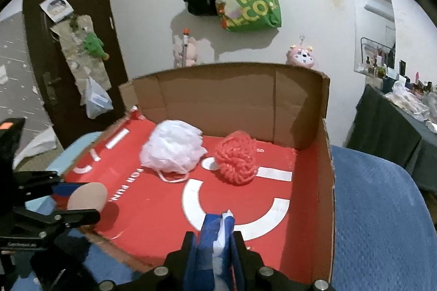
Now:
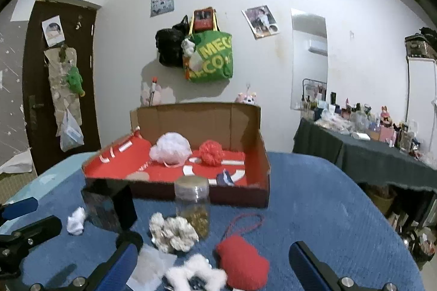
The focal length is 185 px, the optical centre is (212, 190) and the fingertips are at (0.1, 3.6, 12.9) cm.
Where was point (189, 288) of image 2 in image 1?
out of view
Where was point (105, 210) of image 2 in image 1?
[56, 285]
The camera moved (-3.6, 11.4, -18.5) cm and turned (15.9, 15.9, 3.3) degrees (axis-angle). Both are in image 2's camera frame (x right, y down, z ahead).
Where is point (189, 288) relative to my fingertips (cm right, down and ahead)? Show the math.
In image 1: out of view, so can't triangulate
Depth: about 16.0 cm
Right of the camera: about -2.2 cm
Down from the camera: about 9.5 cm
Offset = (right, down, depth) - fingertips = (-2.2, 9.5, 16.0) - (0.1, 3.6, 12.9) = (-2.3, 5.9, 3.1) cm
Between the fingers? no
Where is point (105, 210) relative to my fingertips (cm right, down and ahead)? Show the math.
In image 1: (56, 285)
Lens distortion: too large to triangulate
Depth: about 21.9 cm
Right of the camera: about -14.5 cm
Down from the camera: about 2.7 cm
Offset = (right, down, depth) - fingertips = (-14.5, 2.7, 21.9) - (0.1, 3.6, 12.9) = (-14.6, -0.9, 9.0) cm
Between the fingers? no
